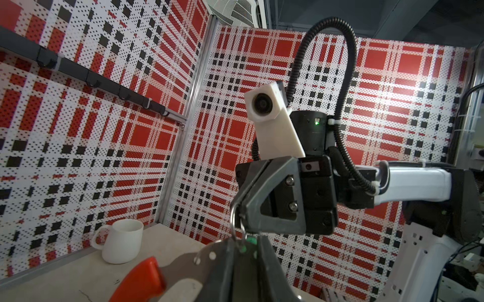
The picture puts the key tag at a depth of nine centimetres.
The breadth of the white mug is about thirteen centimetres.
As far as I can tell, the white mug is forty-eight centimetres from the camera.
